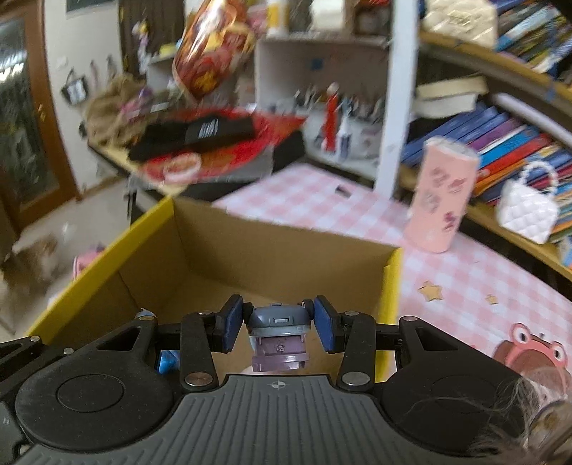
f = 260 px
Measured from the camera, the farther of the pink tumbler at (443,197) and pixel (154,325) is the pink tumbler at (443,197).
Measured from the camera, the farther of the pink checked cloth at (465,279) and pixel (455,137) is pixel (455,137).
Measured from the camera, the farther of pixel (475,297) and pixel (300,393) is pixel (475,297).
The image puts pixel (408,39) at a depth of 308 mm.
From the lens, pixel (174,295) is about 311 mm away.
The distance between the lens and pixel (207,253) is 298 mm.
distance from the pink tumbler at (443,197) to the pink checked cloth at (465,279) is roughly 130 mm
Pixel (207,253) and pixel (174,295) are 74 mm apart.
